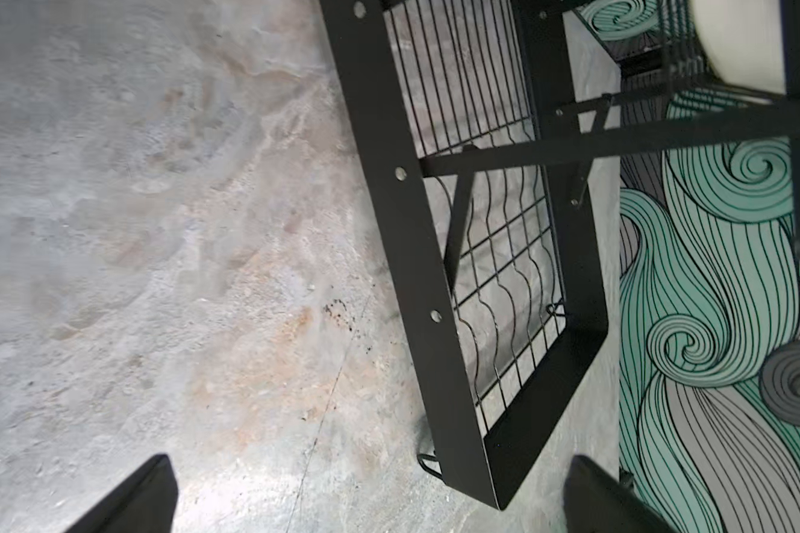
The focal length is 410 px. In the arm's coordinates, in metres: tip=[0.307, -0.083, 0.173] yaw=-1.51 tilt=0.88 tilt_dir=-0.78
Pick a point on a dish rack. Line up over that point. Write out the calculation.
Dish rack: pixel (471, 99)
Going straight down, the gripper lands at: (166, 358)
Error right in the image: about 0.275 m
Error up in the image: about 0.204 m
Image right, in the arm's axes = (cos(yaw), sin(yaw)) = (cos(-1.51), sin(-1.51)) = (0.061, -0.998)
Image up, in the arm's axes = (-sin(yaw), cos(yaw)) = (0.998, 0.061)
Move = error right * image right + error up * image up = 0.275 * (0.061, -0.998) + 0.204 * (0.998, 0.061) = (0.220, -0.262) m
Target = tip + move = (0.307, -0.083) + (0.220, -0.262) = (0.527, -0.345) m
Length of the move = sqrt(0.220^2 + (-0.262)^2) = 0.342 m
Lined up already (within 0.02 m)? 0.342 >= 0.02, so no
